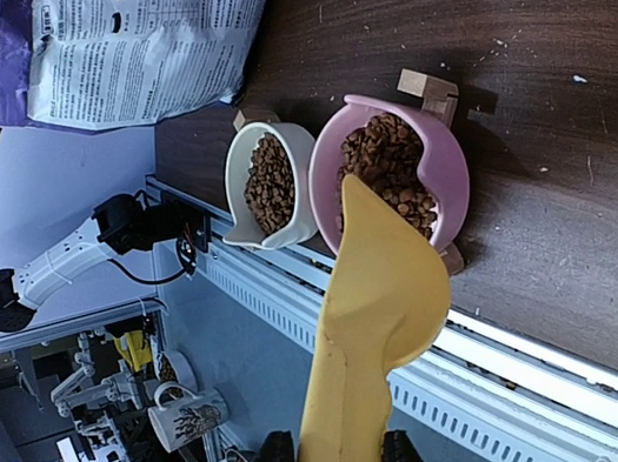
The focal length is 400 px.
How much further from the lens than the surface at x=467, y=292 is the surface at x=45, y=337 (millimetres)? about 433 mm
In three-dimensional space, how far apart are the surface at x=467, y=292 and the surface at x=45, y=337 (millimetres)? about 842 mm
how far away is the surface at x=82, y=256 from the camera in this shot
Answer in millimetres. about 561 mm
